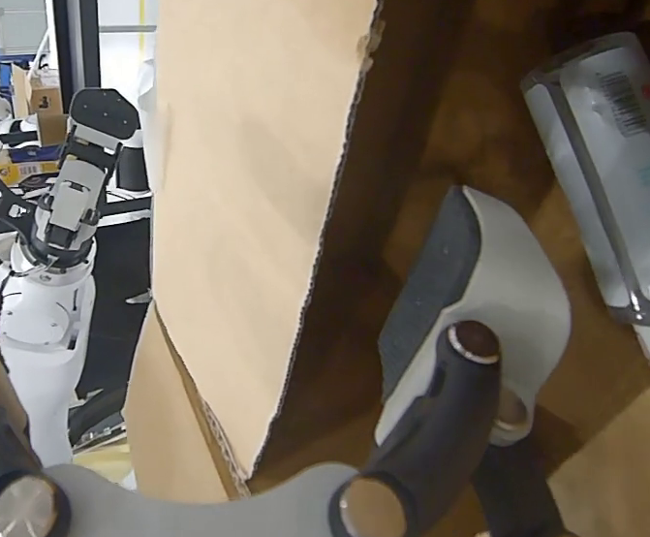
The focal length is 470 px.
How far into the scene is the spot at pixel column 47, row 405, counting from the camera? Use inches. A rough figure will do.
21 in

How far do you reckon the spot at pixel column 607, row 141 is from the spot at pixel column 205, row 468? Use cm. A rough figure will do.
20 cm

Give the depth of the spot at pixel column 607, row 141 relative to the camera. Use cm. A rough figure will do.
17 cm

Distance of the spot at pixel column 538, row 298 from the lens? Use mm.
86 mm

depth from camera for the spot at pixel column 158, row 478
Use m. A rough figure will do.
0.28 m

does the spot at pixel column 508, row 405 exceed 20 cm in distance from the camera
nope

